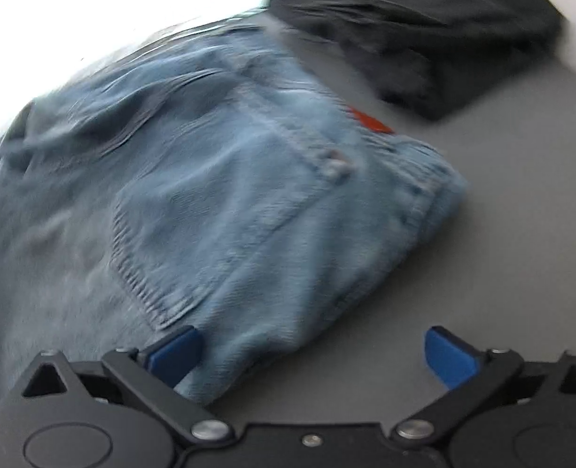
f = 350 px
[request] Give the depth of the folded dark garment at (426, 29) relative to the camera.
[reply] 9.2in.
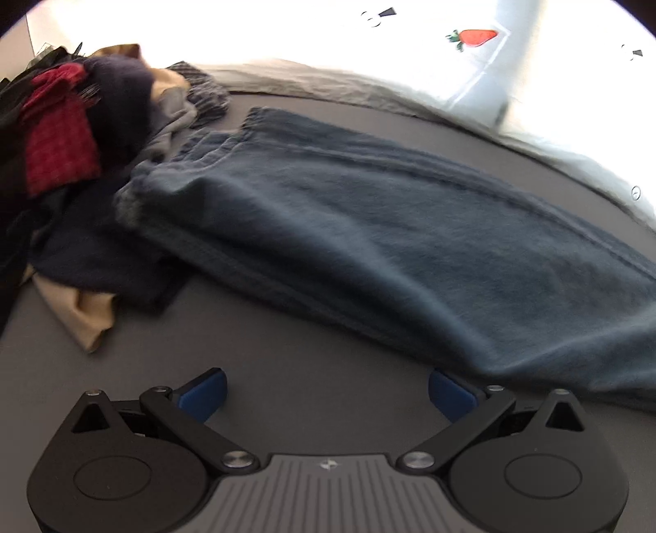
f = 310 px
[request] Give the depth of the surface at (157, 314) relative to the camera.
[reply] 6.6in.
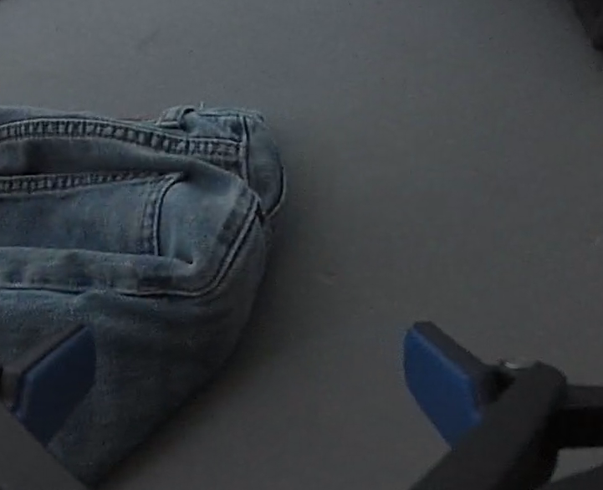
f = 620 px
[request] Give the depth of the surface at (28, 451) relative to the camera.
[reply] 2.7in.
